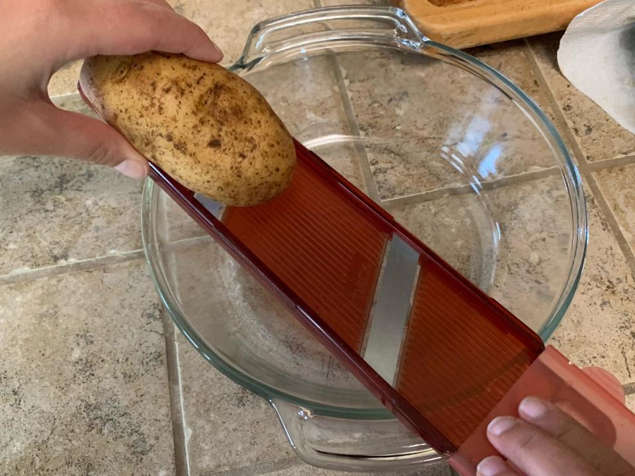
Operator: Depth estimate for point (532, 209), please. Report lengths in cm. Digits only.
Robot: 50.2
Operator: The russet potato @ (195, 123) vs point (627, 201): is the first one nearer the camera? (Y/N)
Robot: Y
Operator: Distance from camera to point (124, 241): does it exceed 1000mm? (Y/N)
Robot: N
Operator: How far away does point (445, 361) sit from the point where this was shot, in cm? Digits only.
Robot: 42.5
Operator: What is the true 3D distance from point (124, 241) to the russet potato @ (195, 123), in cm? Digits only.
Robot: 16.1
